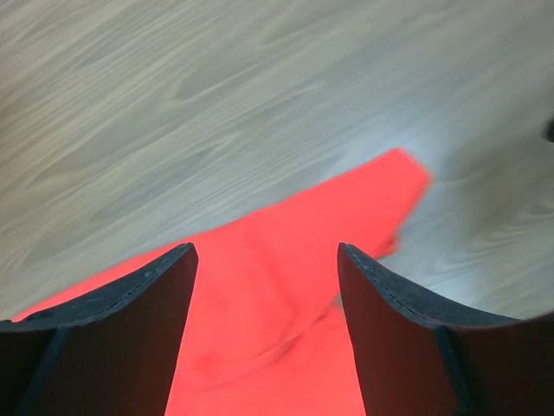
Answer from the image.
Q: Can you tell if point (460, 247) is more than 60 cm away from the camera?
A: no
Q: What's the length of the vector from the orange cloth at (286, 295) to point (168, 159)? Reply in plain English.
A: Around 18.2 cm.
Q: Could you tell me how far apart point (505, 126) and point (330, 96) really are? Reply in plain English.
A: Approximately 16.4 cm.
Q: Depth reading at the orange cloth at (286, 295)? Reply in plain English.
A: I'd say 31.8 cm.
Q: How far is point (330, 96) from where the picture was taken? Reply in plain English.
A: I'd estimate 33.4 cm.
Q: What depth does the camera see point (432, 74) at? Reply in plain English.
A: Around 32.3 cm.
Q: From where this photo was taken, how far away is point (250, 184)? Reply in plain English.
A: About 33.6 cm.
